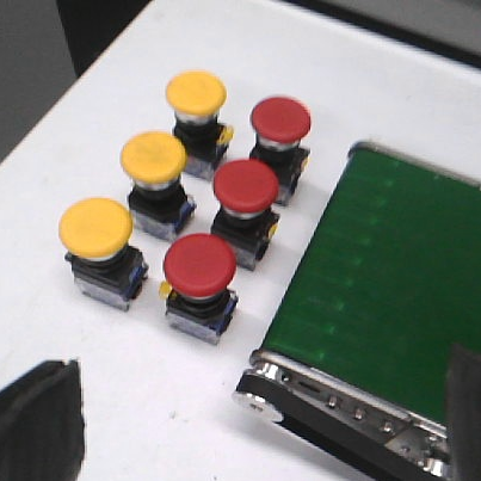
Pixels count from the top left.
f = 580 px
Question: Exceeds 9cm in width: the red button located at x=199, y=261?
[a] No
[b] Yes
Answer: [a] No

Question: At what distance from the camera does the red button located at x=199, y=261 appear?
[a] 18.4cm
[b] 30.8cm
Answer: [b] 30.8cm

